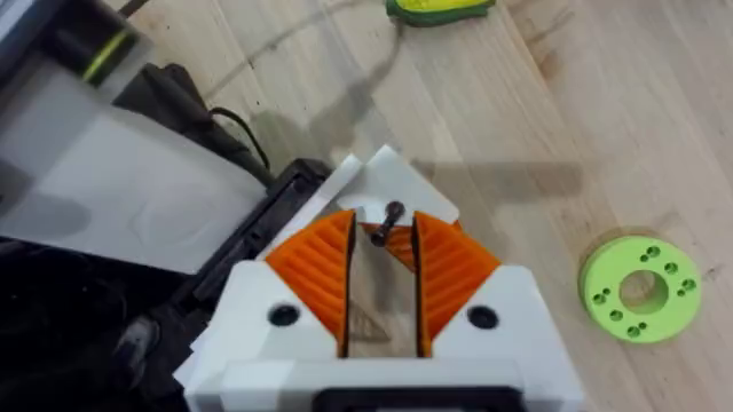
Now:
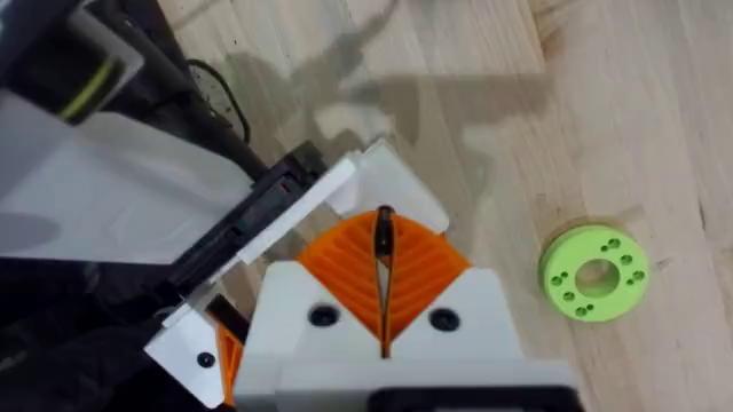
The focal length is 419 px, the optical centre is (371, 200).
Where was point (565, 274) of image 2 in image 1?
[607, 290]
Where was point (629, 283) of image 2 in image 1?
[680, 294]
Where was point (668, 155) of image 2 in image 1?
[691, 155]
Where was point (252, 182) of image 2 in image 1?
[265, 188]
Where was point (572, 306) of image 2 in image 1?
[621, 326]
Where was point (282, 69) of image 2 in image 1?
[300, 120]
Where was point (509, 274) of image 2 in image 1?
[547, 298]
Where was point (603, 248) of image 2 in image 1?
[642, 258]
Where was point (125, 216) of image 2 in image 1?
[147, 211]
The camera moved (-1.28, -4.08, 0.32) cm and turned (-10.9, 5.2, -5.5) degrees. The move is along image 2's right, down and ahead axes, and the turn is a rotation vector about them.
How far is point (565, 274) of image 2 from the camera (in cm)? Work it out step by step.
Match in image 1: (607, 290)
Lens distortion: small
With the camera's turn undone = (607, 290) rotated by (10.9, -5.2, 5.5) degrees = (549, 226)
Shift in y = 226 − 274 = -48 px
Pixels from centre = 226 − 200 = 26 px
Depth = (focal length × move down − pixels from centre × move ahead) / shift = (419 × (-4.08) − 26 × 0.32) / (-48) = (-1709.52 − 8.32) / (-48) = -1717.84 / (-48) = 35.8 cm
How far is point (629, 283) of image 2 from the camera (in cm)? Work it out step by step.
Match in image 1: (680, 294)
Lens distortion: small
With the camera's turn undone = (680, 294) rotated by (10.9, -5.2, 5.5) degrees = (611, 235)
Shift in y = 235 − 283 = -48 px
Pixels from centre = 235 − 200 = 35 px
Depth = (focal length × move down − pixels from centre × move ahead) / shift = (419 × (-4.08) − 35 × 0.32) / (-48) = (-1709.52 − 11.2) / (-48) = -1720.72 / (-48) = 35.8 cm
